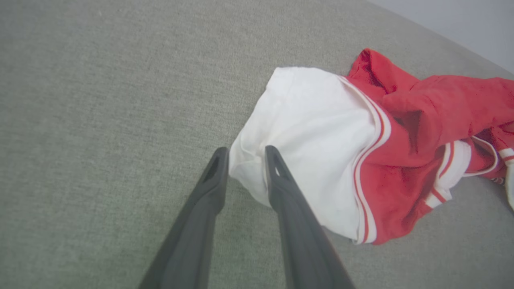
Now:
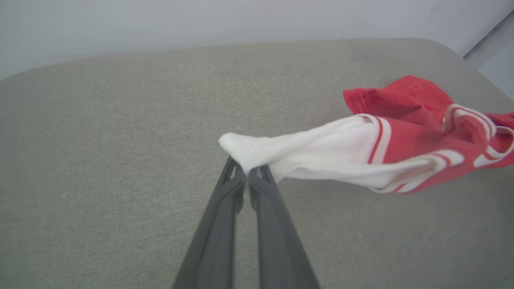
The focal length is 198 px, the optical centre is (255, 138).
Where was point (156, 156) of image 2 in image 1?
[215, 24]
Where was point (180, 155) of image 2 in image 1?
[241, 35]
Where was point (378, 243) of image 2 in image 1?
[429, 224]
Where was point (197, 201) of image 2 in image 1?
[245, 83]
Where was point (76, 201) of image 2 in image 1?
[111, 24]
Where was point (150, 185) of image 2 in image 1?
[199, 45]
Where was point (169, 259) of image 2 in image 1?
[194, 123]
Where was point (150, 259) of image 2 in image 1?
[171, 113]
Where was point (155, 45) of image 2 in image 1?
out of view
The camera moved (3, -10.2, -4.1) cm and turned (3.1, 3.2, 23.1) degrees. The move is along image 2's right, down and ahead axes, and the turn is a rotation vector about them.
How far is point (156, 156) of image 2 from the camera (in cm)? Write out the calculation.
Same point in image 1: (215, 24)
Lens distortion: small
With the camera's turn undone = (215, 24) rotated by (-3.1, -3.2, -23.1) degrees = (165, 62)
Parallax in y = 62 − 156 = -94 px
Pixels from centre = 62 − 138 = -76 px
Depth = (focal length × move down − pixels from centre × move ahead) ÷ parallax = (198 × (-10.2) − (-76) × (-4.1)) ÷ (-94) = (-2019.6 − 311.6) ÷ (-94) = -2331.2 ÷ (-94) = 24.8 cm
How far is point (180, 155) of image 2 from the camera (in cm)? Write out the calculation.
Same point in image 1: (241, 35)
Lens distortion: small
With the camera's turn undone = (241, 35) rotated by (-3.1, -3.2, -23.1) degrees = (194, 63)
Parallax in y = 63 − 155 = -92 px
Pixels from centre = 63 − 138 = -75 px
Depth = (focal length × move down − pixels from centre × move ahead) ÷ parallax = (198 × (-10.2) − (-75) × (-4.1)) ÷ (-92) = (-2019.6 − 307.5) ÷ (-92) = -2327.1 ÷ (-92) = 25.3 cm
